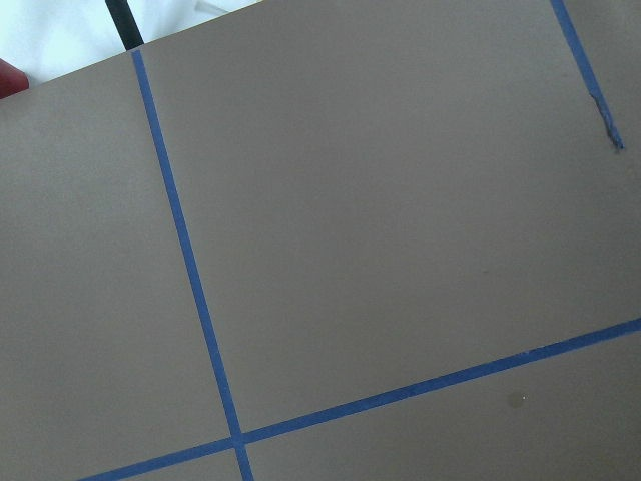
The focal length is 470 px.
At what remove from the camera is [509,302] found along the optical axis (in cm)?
41.1

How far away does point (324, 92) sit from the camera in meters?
0.45

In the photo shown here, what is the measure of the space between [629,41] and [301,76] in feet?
0.99

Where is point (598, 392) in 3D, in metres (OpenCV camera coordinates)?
(0.236, 0.127, 0.394)

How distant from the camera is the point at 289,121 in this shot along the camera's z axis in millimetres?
453

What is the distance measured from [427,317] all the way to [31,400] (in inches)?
15.43

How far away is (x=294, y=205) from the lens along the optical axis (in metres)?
0.44

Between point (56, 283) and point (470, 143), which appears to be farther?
point (56, 283)

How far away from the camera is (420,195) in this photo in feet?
1.41

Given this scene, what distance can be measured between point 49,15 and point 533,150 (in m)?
0.59

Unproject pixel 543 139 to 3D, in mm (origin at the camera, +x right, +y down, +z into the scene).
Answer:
(201, -94, 421)

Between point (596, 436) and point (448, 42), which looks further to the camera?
point (448, 42)

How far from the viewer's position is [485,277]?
0.41 meters

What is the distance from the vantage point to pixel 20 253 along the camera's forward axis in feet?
1.56

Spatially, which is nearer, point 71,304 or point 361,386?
point 361,386

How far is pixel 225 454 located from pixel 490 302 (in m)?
0.28

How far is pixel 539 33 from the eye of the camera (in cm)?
43.1

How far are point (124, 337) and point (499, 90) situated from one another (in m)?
0.42

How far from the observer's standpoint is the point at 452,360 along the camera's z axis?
0.41m

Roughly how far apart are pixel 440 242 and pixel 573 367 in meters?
0.15

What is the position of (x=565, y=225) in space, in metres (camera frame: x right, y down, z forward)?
(0.216, -0.015, 0.411)
